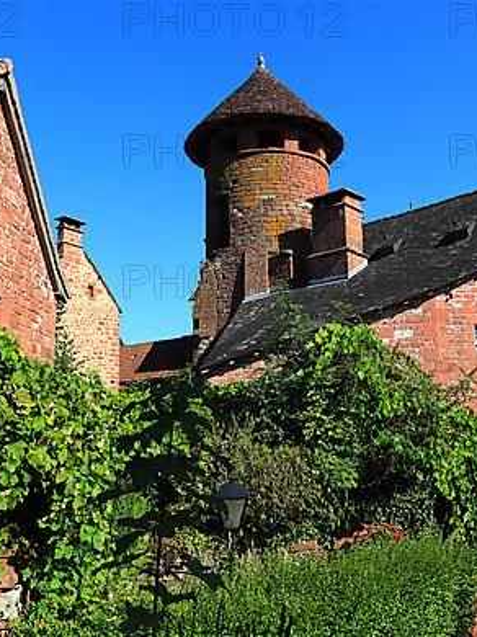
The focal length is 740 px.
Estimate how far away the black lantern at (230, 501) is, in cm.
444.1
